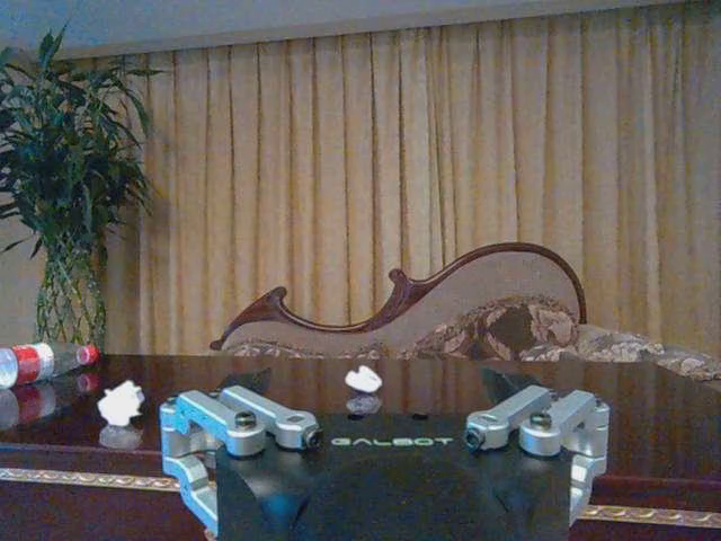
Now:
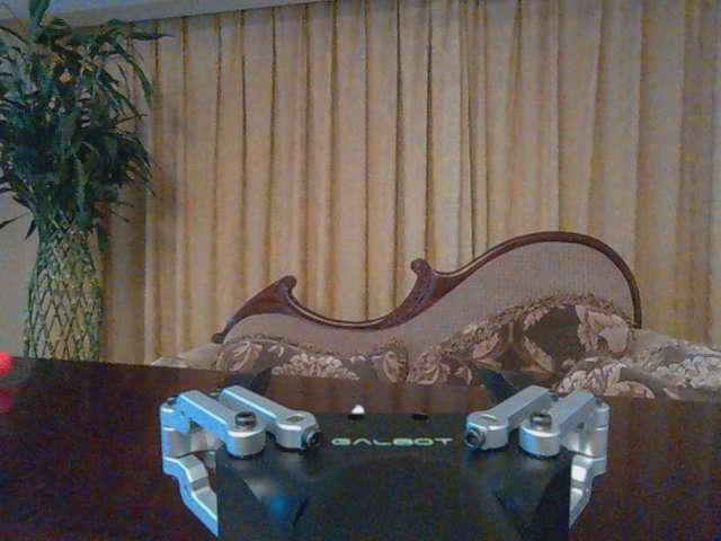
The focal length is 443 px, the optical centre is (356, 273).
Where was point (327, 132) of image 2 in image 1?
[309, 156]
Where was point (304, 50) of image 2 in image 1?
[287, 81]
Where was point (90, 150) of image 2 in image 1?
[96, 176]
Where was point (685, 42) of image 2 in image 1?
[616, 78]
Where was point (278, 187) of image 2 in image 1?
[265, 206]
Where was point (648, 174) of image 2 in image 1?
[591, 190]
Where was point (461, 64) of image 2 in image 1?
[428, 96]
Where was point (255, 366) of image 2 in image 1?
[254, 367]
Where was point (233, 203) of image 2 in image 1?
[223, 221]
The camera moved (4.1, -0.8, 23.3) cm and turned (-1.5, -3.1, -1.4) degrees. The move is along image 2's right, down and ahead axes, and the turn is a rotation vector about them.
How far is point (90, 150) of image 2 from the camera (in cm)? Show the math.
Same point in image 1: (96, 176)
Lens distortion: small
Corrected for the turn = (96, 176) rotated by (1.5, 3.1, 1.4) degrees = (128, 161)
Disparity in x = 128 − 90 = 38 px
Pixels from centre = 128 − 356 = -228 px
Depth = (focal length × move right − pixels from centre × move ahead) / disparity = (443 × 4.1 − (-228) × 23.3) / 38 = (1816.3 − (-5312.4)) / 38 = 7128.7 / 38 = 187.6 cm
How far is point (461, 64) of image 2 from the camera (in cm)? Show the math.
Same point in image 1: (428, 96)
Lens distortion: small
Corrected for the turn = (428, 96) rotated by (1.5, 3.1, 1.4) degrees = (458, 83)
Disparity in y = 83 − 64 = 19 px
Pixels from centre = 83 − 273 = -190 px
Depth = (focal length × move down − pixels from centre × move ahead) / disparity = (443 × (-0.8) − (-190) × 23.3) / 19 = (-354.4 − (-4427)) / 19 = 4072.6 / 19 = 214.3 cm
